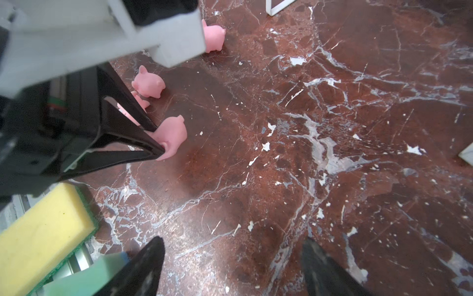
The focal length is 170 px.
Q1. If the image were rotated 180 degrees, which side of the yellow sponge would the pig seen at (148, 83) be on, left or right?
A1. left

Q2. If someone viewed this photo upside down, would the pig look higher than the yellow sponge to them?
A2. no

Q3. Scanning this photo from top to bottom, which of the pig or the yellow sponge do you reach last?
A3. the yellow sponge

Q4. Suppose something hits the pig on the side opposite the yellow sponge. Does the pig move left or right in the image?
A4. left

